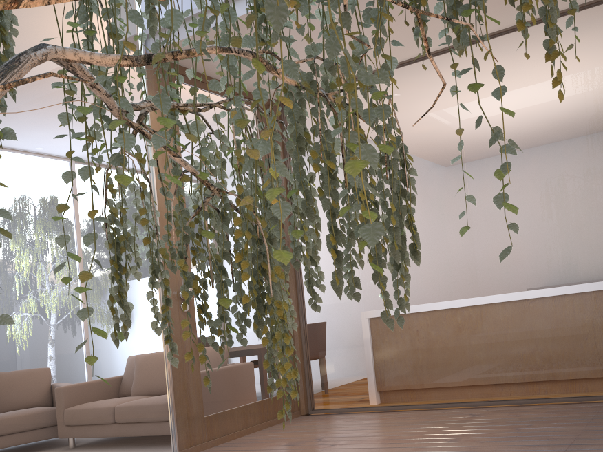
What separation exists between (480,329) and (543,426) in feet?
3.20

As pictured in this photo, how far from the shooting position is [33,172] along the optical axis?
341 cm

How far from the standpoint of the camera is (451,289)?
3831 mm

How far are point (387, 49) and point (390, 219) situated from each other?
314 cm

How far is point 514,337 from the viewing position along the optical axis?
351cm

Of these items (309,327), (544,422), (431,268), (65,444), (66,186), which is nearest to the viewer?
(544,422)

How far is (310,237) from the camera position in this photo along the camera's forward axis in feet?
5.40

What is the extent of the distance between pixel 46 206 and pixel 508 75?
106 inches

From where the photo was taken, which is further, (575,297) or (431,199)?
(431,199)

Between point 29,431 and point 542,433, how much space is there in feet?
8.04

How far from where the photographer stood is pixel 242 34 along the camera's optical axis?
150 inches

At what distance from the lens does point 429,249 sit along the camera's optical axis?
156 inches

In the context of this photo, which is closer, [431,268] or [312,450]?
[312,450]

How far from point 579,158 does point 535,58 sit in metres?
0.73

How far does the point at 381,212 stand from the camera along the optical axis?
4.24m

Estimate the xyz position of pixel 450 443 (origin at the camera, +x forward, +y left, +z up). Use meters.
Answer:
(2.79, -0.74, -1.10)

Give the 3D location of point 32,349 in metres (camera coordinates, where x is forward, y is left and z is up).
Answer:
(3.22, 1.23, -0.61)

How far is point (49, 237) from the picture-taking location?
3.39 meters

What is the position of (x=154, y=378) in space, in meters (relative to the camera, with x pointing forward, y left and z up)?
(3.66, 0.81, -0.89)

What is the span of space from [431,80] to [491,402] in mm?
2251

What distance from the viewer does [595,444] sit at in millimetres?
2265

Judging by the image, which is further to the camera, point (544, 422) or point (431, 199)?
point (431, 199)

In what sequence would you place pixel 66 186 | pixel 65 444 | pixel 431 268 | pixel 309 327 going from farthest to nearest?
pixel 309 327 → pixel 431 268 → pixel 66 186 → pixel 65 444
